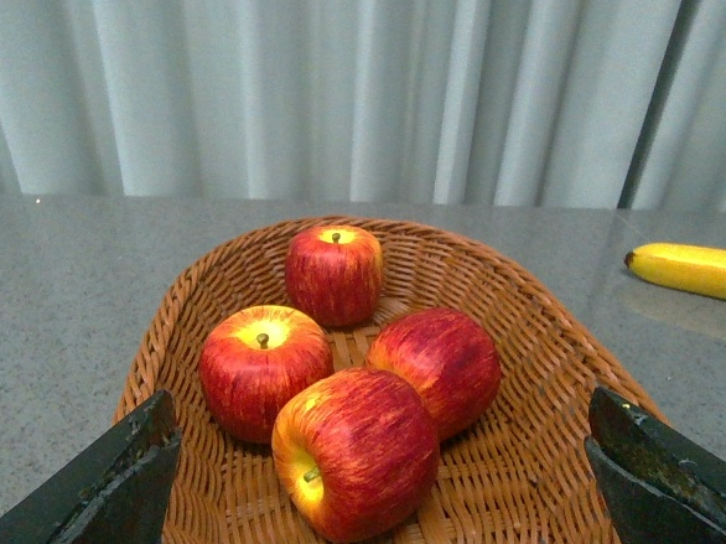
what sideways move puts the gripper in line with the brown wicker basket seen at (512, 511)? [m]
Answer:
right: 0.079 meters
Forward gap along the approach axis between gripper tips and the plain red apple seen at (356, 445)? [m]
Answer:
approx. 0.059 meters
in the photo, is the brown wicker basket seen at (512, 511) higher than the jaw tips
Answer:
no
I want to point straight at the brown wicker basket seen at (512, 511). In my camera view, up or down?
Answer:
down
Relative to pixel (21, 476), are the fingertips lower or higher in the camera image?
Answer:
higher
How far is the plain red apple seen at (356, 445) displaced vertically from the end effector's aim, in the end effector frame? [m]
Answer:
down: 0.078 meters
